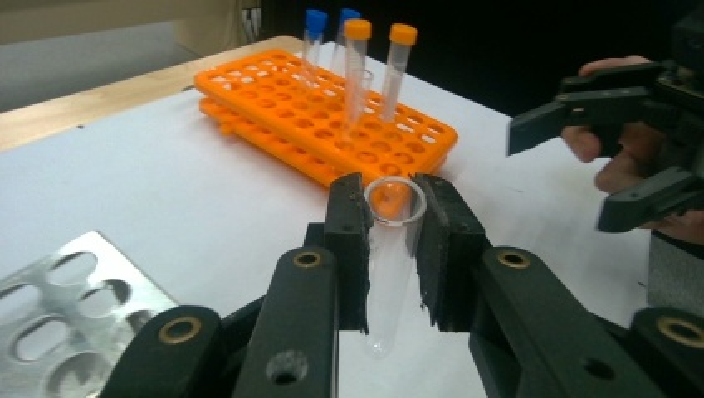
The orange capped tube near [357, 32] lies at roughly 28.5cm from the camera.
